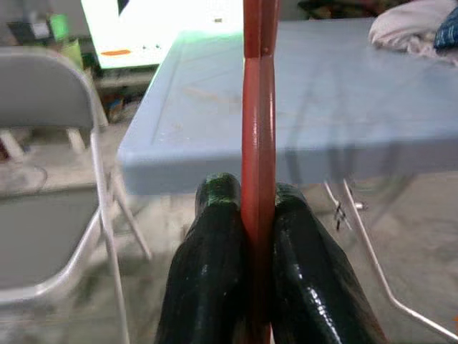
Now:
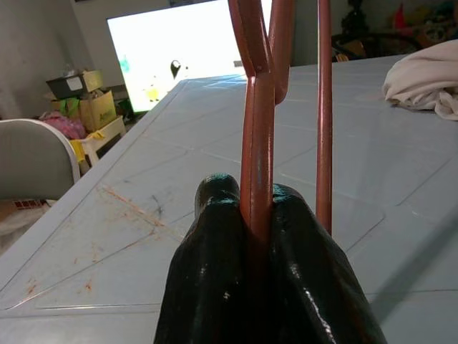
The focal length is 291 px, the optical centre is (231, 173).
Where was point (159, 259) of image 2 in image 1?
hidden
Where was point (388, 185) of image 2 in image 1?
[387, 83]
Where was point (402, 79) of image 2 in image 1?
[384, 27]
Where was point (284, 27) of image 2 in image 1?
on the gripper
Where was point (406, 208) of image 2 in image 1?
[400, 92]
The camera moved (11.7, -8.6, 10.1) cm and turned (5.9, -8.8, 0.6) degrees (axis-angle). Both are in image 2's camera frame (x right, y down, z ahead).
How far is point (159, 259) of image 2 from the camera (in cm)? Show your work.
Same point in image 1: hidden, so can't triangulate
Depth ≈ 19.9 cm
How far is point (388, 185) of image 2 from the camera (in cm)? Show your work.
Same point in image 1: (387, 83)
Lens distortion: small
Corrected for the turn = (387, 83) rotated by (-5.9, 8.8, -0.6) degrees = (444, 106)
Parallax in y = 106 - 185 = -79 px
Pixels from centre = 106 - 173 = -67 px
Depth = (focal length · move down - pixels from centre · move ahead) / parallax = (291 · (-8.6) - (-67) · 10.1) / (-79) = (-2502.6 - (-676.7)) / (-79) = -1825.9 / (-79) = 23.1 cm
